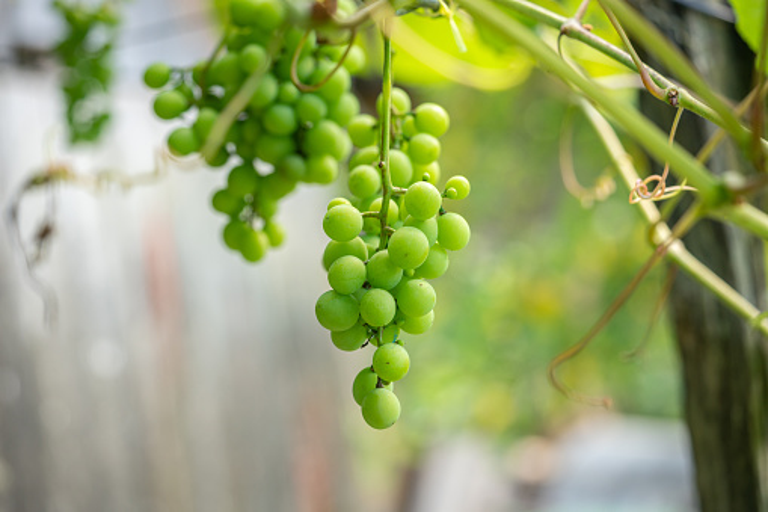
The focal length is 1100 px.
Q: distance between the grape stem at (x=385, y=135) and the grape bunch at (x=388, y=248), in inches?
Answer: About 1.9 inches.
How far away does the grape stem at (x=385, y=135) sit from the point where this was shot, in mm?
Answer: 439 millimeters from the camera.
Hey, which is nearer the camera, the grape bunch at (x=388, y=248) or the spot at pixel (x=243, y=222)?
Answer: That's the grape bunch at (x=388, y=248).
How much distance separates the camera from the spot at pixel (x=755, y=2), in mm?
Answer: 545 millimeters or so.
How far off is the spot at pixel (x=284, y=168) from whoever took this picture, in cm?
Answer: Estimated at 53.6 centimeters.
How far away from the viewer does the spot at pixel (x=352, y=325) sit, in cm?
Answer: It's about 44.0 centimeters away.
